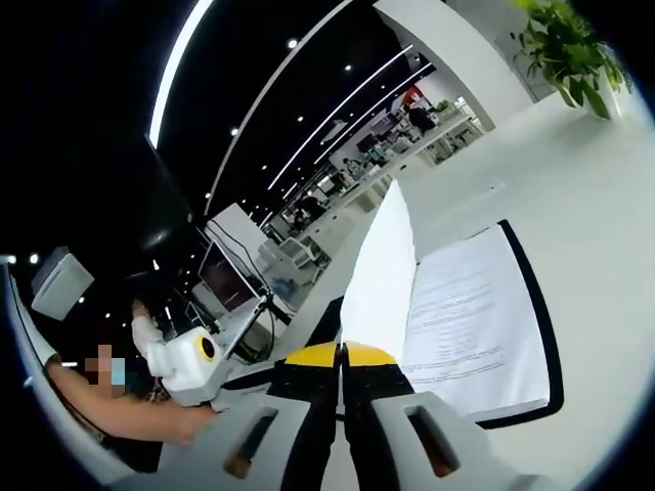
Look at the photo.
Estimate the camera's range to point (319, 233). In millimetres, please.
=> Depth: 3019 millimetres.
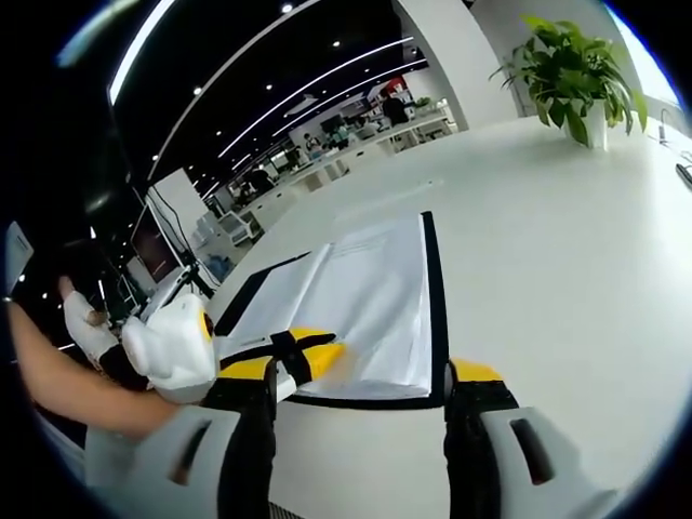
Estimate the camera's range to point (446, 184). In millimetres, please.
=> Depth: 445 millimetres.
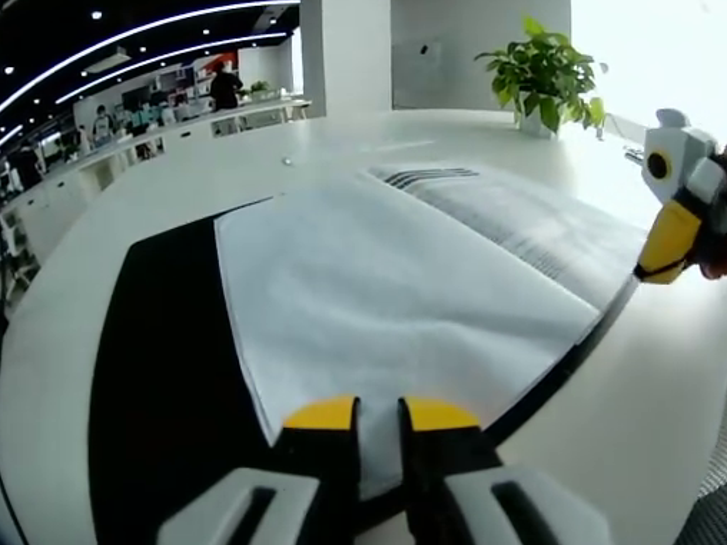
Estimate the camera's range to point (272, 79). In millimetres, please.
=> Depth: 5292 millimetres.
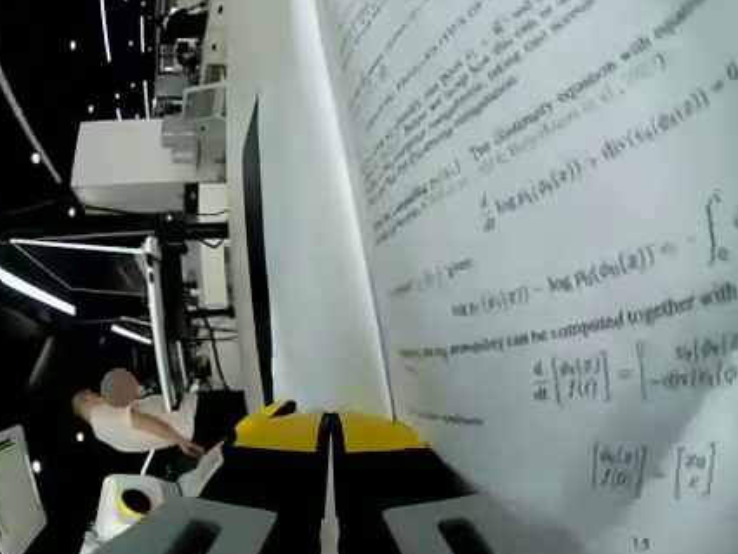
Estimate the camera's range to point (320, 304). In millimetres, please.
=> Depth: 155 millimetres.
